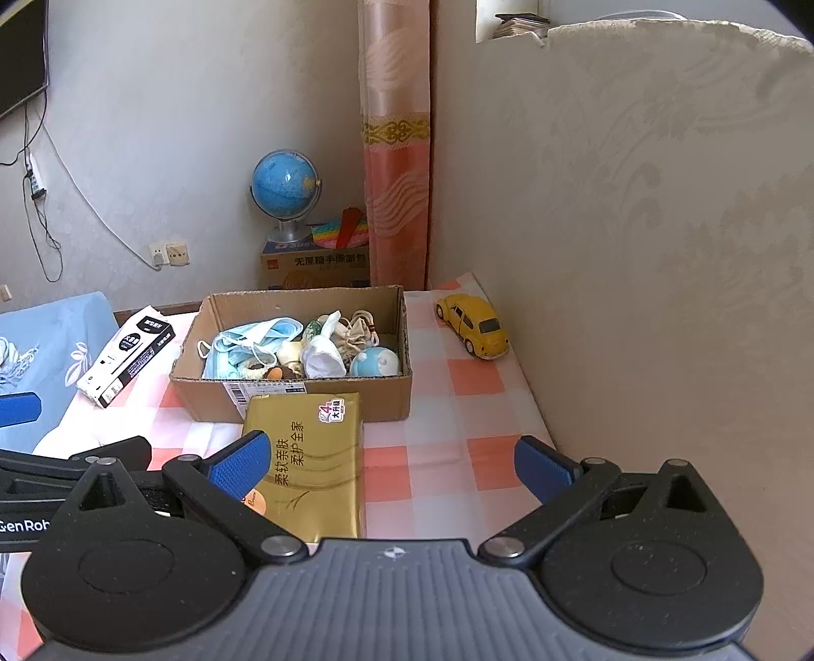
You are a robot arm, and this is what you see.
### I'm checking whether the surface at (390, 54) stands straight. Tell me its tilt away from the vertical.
Around 0 degrees.

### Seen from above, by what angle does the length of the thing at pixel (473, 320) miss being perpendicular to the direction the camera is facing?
Around 60 degrees.

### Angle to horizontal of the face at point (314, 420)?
Around 2 degrees.

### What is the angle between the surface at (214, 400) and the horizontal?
Around 87 degrees.

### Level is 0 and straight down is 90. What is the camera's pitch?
Around 37 degrees.

